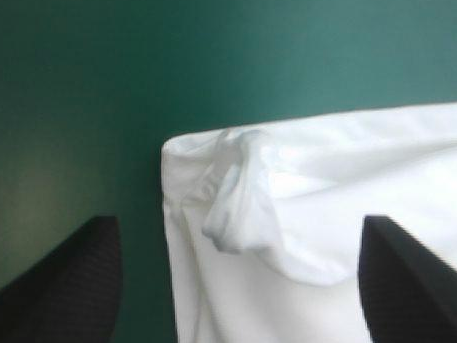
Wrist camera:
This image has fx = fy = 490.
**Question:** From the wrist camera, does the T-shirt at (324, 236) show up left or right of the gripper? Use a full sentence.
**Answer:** The lateral correction needed for the T-shirt at (324, 236) is to the right.

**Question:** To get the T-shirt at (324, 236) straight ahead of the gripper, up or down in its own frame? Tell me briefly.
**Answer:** The gripper should go down.

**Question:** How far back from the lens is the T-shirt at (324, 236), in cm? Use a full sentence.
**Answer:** The T-shirt at (324, 236) lies at roughly 24.0 cm from the camera.

